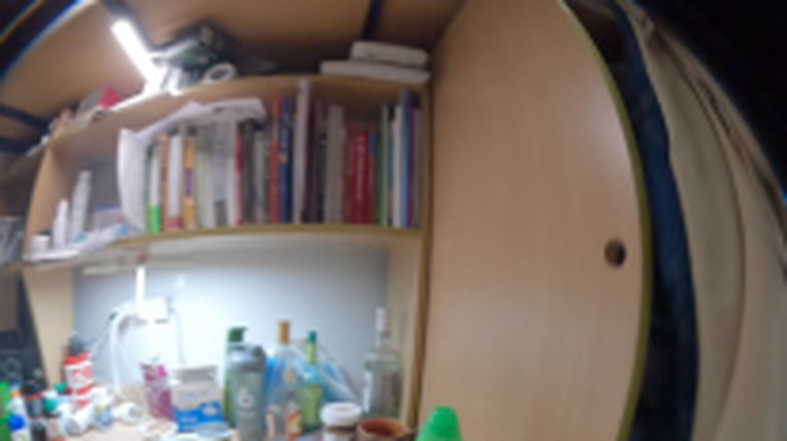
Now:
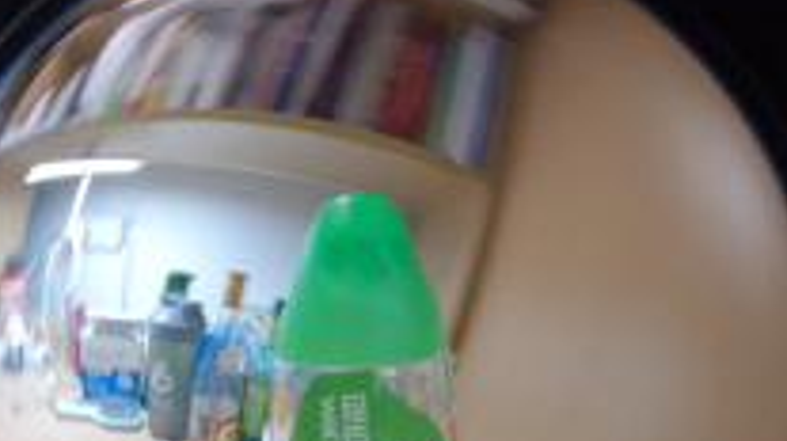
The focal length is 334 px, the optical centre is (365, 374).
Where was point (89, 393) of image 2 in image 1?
[183, 425]
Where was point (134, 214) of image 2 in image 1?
[173, 290]
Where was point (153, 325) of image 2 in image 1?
[234, 364]
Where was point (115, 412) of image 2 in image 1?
[210, 432]
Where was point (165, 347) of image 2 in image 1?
[244, 378]
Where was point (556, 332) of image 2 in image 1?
[460, 318]
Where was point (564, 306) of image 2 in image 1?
[461, 305]
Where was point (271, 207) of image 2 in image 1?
[281, 266]
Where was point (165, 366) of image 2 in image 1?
[246, 390]
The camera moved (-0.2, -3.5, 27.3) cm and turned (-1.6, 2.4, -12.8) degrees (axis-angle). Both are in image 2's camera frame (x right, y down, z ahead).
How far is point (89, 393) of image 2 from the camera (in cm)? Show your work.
Match in image 1: (183, 425)
Lens distortion: too large to triangulate
Depth ≈ 43.0 cm
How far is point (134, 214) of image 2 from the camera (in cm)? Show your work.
Match in image 1: (173, 290)
Lens distortion: too large to triangulate
Depth ≈ 56.5 cm
